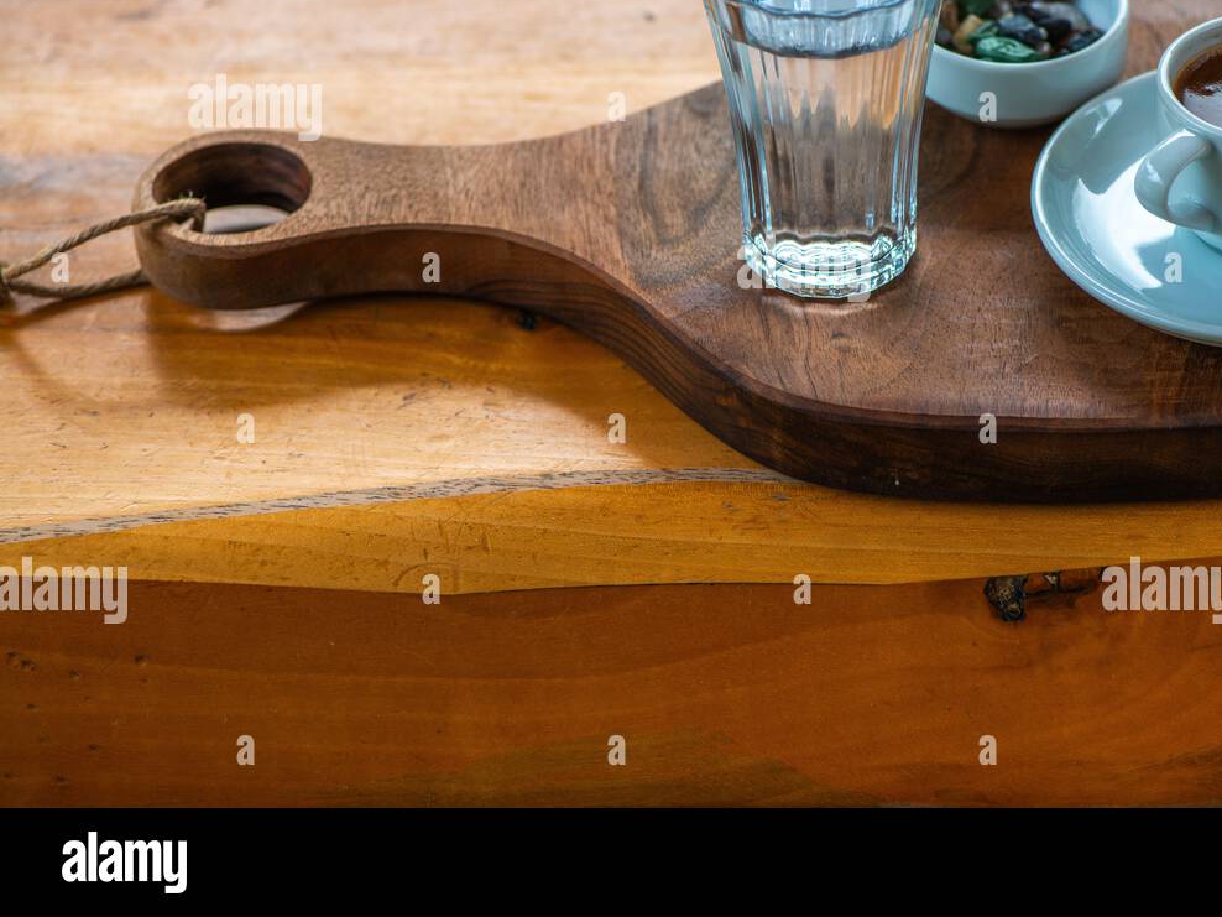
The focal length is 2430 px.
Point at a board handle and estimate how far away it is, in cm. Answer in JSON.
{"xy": [330, 223], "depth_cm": 62.6}
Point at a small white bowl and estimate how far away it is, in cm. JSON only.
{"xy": [1044, 76], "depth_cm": 63.0}
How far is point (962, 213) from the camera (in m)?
0.622
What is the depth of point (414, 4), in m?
0.745
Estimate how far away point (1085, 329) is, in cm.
58.8
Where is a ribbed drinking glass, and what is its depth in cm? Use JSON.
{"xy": [824, 67], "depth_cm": 56.4}
